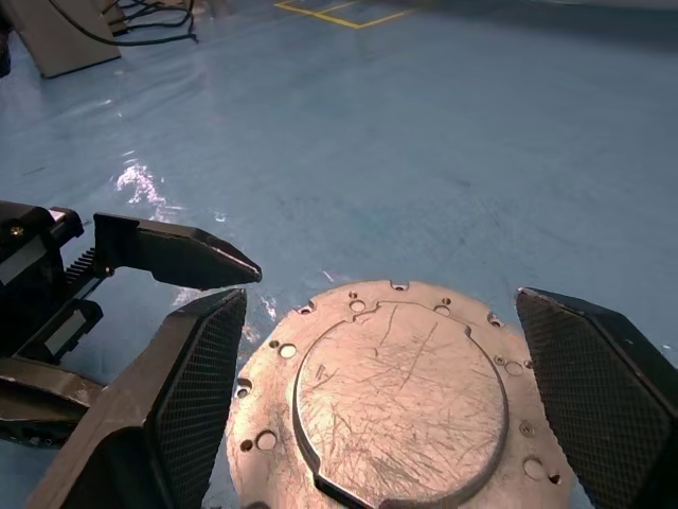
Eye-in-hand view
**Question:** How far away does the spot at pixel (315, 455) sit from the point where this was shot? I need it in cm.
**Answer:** Approximately 9.8 cm

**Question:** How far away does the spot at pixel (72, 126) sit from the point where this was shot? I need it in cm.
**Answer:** Approximately 43.4 cm

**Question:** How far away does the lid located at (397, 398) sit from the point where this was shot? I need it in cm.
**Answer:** Approximately 9.5 cm

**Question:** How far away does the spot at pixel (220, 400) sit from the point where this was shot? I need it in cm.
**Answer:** Approximately 8.2 cm

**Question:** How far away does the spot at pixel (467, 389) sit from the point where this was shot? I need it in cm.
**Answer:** Approximately 9.6 cm

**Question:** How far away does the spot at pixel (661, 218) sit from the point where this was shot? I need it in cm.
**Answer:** Approximately 21.7 cm

